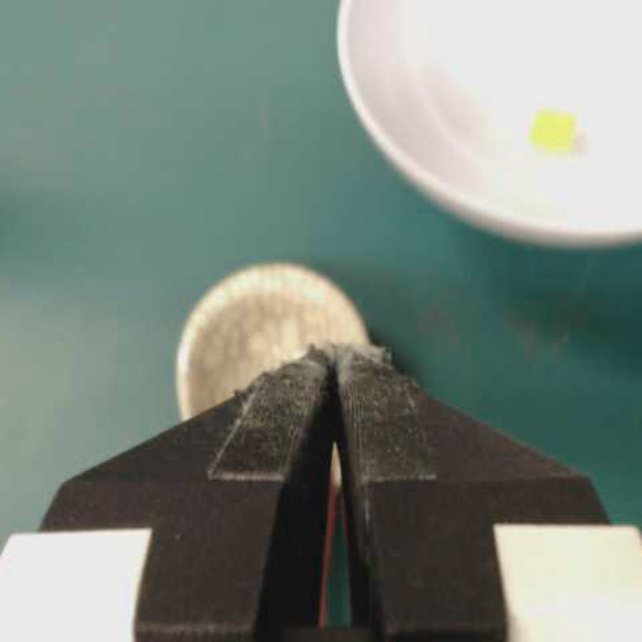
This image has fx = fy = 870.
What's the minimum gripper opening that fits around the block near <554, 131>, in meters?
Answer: Looks like 0.016 meters.
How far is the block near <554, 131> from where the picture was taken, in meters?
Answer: Maybe 0.323 meters.
